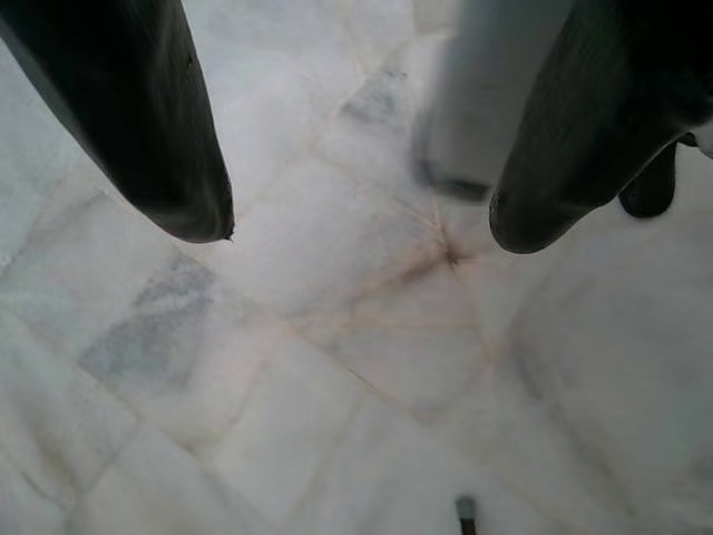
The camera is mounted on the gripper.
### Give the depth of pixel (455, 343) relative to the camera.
It's about 24.3 inches away.

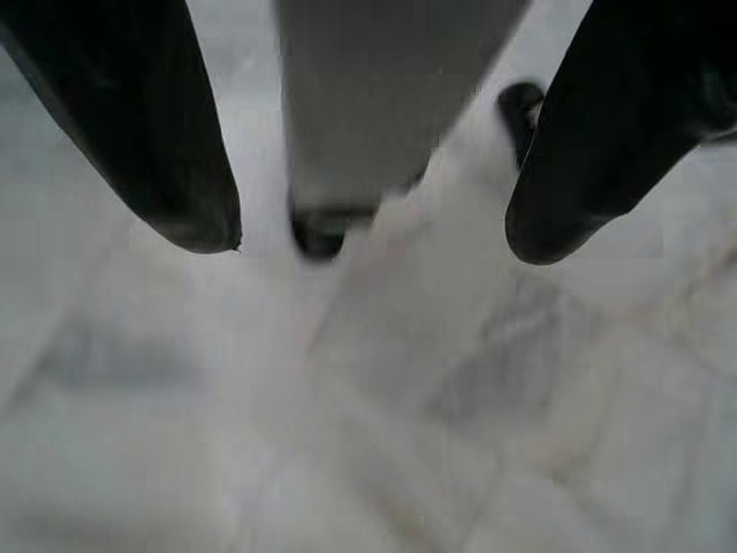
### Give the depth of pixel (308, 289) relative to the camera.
It's about 23.7 inches away.

